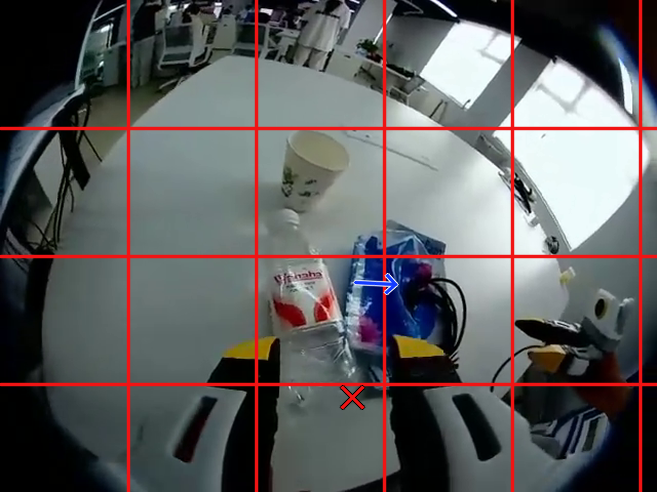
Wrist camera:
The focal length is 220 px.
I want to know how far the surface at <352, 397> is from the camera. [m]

0.168 metres.

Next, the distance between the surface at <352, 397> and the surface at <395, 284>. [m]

0.124 metres.

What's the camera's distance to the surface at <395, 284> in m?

0.213 metres.

